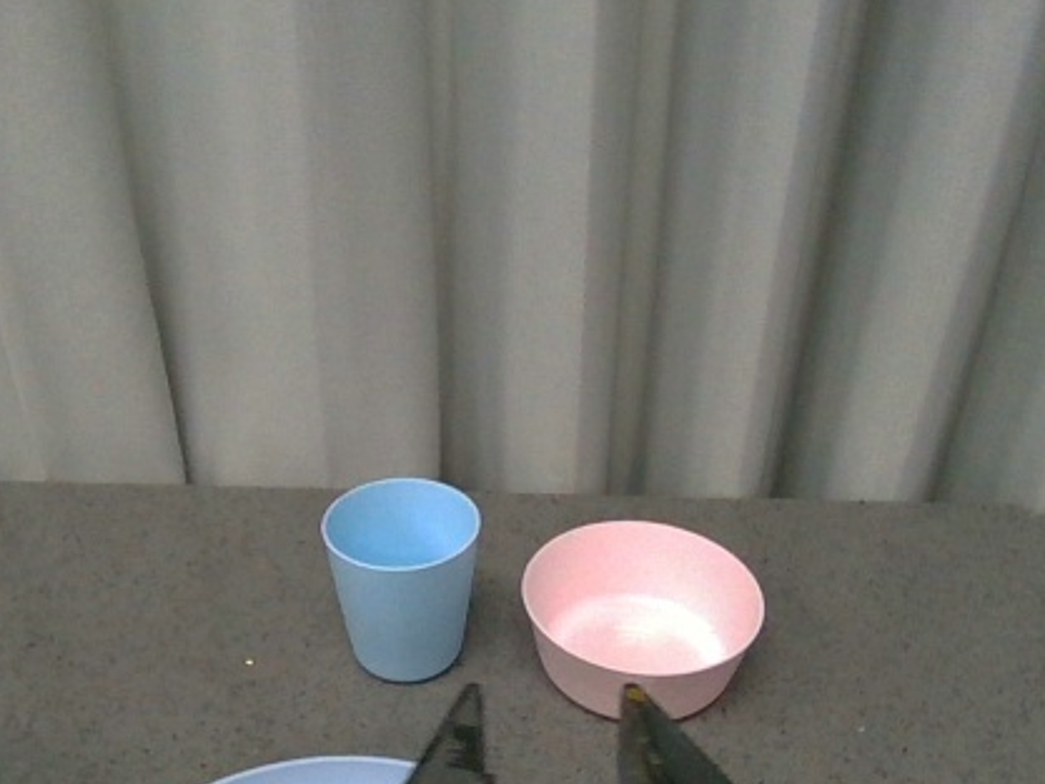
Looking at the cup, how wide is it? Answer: 67 mm
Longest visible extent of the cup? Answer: 104 mm
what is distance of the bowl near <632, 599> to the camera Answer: 553 mm
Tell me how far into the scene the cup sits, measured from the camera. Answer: 527 mm
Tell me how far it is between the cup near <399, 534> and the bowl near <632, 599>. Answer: 136 mm
